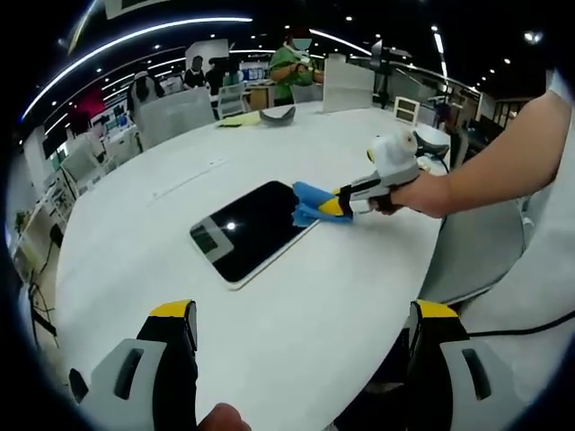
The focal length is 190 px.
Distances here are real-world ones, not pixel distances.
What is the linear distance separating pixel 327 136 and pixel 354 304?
0.661 metres

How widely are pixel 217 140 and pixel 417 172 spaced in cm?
73.7

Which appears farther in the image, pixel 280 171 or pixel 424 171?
pixel 280 171

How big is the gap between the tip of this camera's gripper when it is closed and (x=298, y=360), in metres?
0.130

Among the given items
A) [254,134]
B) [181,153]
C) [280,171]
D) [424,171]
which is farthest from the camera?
[254,134]

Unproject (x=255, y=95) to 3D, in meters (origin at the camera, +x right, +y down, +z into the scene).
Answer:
(-1.008, -2.941, 3.727)

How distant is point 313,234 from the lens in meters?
0.331

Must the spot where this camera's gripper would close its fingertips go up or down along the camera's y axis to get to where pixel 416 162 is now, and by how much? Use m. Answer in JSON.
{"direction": "up", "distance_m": 0.133}

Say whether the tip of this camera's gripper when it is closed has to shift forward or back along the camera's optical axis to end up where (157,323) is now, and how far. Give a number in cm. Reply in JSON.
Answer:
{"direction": "back", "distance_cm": 5.8}

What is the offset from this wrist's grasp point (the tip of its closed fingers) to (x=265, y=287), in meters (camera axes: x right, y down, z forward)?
(-0.044, 0.045, 0.132)

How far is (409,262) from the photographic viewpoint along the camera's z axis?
0.284 metres

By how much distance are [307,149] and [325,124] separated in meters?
0.361

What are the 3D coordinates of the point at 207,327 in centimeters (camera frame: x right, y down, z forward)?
(-12.1, 14.3, 20.5)

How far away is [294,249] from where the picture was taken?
0.308 m

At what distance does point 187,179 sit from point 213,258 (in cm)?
31.7

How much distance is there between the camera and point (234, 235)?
319mm

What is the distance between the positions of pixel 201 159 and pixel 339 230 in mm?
510

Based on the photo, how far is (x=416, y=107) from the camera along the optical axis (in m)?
1.007

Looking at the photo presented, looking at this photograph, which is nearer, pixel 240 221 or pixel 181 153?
pixel 240 221

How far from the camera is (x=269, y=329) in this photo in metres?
0.212

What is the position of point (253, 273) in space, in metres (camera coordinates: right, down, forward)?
(-0.065, 0.078, 0.267)

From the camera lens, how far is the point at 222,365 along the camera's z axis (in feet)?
0.554

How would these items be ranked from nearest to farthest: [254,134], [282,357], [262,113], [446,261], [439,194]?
[282,357]
[439,194]
[446,261]
[254,134]
[262,113]

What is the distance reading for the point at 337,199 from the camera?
1.056 ft

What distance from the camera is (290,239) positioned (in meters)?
0.316

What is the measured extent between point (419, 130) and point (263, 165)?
115.1 cm

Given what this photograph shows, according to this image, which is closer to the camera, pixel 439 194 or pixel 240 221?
pixel 439 194
